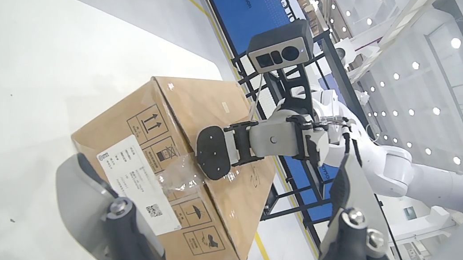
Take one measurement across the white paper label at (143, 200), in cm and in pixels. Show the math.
Physical size ~ 12.8 cm
Opposite edges: (114, 144), (160, 234)
Size in the image = sqrt((160 - 114)**2 + (234 - 144)**2) = 101 px
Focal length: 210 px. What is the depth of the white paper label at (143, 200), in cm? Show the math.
Distance = focal length * physical size / size in the image = 210 * 12.8 / 101 = 26.6 cm
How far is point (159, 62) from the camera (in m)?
0.535
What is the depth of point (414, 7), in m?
4.399
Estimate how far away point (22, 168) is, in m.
0.218
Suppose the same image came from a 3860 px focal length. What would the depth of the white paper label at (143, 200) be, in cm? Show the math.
Distance = focal length * physical size / size in the image = 3860 * 12.8 / 101 = 489.2 cm
